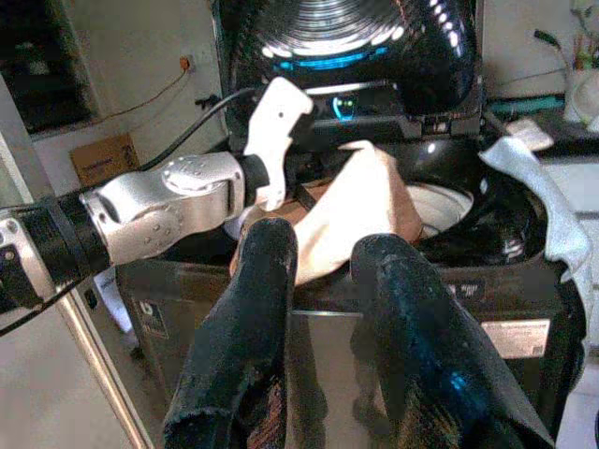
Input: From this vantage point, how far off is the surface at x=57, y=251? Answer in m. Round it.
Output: Roughly 0.24 m.
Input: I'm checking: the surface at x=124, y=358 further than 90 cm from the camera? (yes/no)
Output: no
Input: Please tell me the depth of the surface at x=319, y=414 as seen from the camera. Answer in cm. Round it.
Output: Roughly 49 cm from the viewpoint.
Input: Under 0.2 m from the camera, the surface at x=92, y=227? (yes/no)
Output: no
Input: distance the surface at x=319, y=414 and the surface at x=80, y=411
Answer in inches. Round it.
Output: Looks like 14 in.
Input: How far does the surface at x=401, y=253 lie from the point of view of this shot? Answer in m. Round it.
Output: Estimated at 0.09 m.
